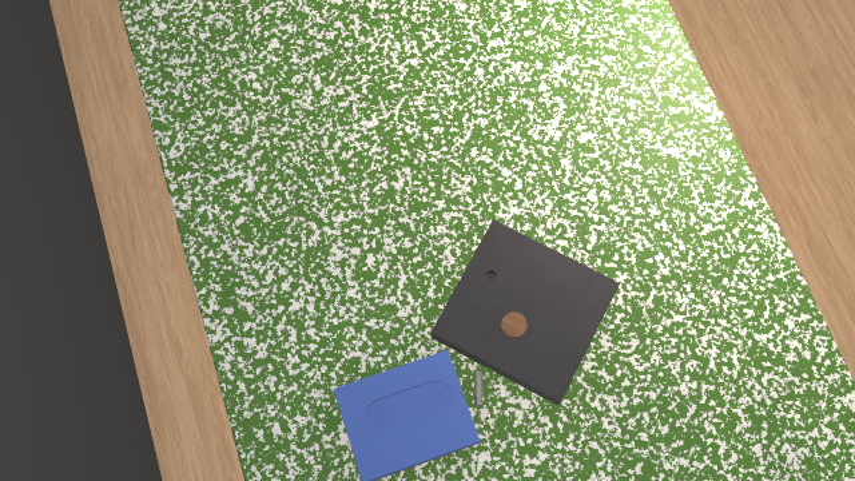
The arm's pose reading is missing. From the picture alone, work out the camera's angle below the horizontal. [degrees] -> 72
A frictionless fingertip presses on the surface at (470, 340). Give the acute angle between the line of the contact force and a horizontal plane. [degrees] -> 90
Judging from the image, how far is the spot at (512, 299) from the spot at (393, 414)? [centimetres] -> 17
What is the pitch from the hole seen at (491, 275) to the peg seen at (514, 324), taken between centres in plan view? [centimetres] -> 6
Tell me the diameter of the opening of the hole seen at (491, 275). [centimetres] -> 1
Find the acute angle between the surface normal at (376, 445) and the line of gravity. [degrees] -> 0
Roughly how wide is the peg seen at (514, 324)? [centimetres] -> 3
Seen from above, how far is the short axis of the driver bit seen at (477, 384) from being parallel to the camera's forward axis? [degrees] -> 89
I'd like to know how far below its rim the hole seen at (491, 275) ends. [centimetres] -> 1
